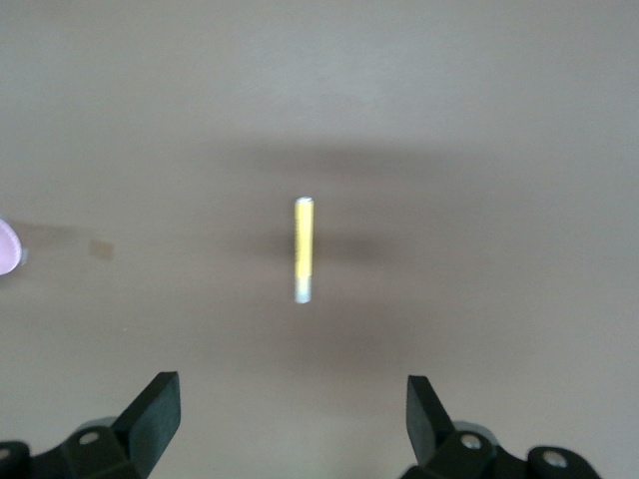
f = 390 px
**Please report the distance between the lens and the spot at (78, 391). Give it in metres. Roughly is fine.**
0.56 metres

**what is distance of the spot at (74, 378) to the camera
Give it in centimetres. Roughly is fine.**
55 centimetres

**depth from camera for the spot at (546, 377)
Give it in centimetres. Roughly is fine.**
51 centimetres

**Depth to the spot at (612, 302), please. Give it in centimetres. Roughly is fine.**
48 centimetres

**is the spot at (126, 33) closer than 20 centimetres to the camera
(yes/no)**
No

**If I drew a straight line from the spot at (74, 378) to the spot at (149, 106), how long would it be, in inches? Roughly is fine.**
16 inches

